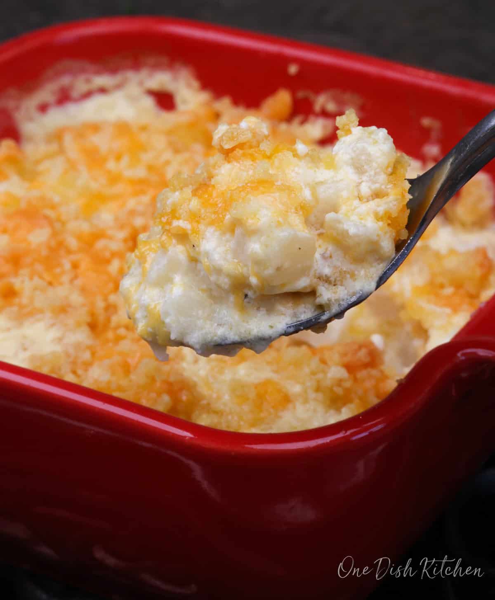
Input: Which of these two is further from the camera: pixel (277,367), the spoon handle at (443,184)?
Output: pixel (277,367)
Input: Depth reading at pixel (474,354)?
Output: 21.9 centimetres
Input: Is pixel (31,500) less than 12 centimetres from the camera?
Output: no
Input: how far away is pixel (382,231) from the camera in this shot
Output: 21.2 centimetres
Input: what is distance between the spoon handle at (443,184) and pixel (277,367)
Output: 6.3 centimetres
